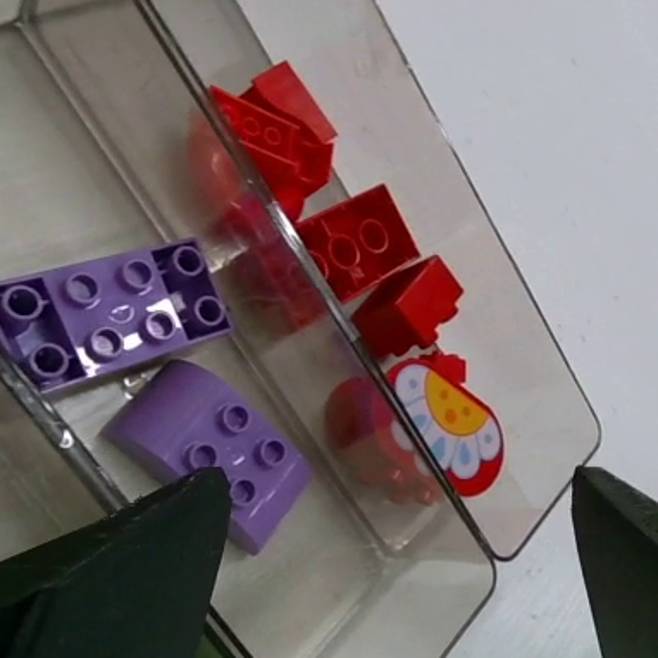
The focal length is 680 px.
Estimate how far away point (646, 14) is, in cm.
45.5
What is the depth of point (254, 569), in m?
0.232
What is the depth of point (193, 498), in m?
0.129
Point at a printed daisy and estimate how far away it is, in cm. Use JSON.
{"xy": [450, 424], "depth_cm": 25.1}
